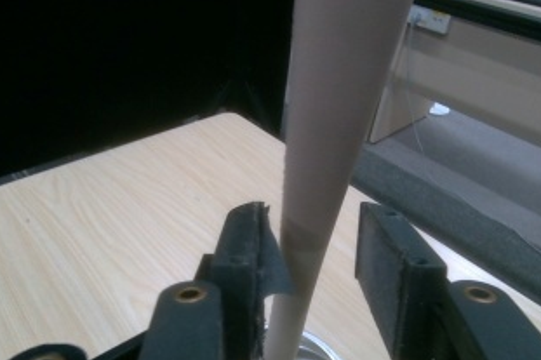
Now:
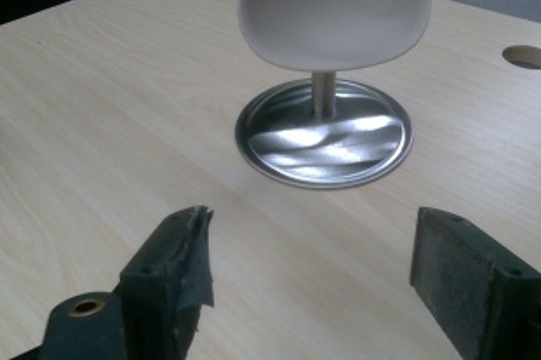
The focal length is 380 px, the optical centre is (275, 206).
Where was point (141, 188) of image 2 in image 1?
out of view
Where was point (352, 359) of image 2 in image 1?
out of view
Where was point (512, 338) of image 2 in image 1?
on the gripper
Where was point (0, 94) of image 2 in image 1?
out of view
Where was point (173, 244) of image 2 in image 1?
on the gripper
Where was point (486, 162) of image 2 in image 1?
out of view
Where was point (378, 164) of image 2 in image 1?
out of view
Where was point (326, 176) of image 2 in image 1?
out of view
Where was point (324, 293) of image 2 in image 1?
out of view
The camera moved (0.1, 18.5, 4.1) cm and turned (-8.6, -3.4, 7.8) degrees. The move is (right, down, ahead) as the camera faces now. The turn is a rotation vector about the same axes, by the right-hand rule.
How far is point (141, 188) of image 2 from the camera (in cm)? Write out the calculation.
In image 1: out of view, so can't triangulate
Depth ≈ 28.7 cm
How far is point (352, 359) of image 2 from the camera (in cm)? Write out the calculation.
In image 1: out of view, so can't triangulate
Depth ≈ 19.8 cm
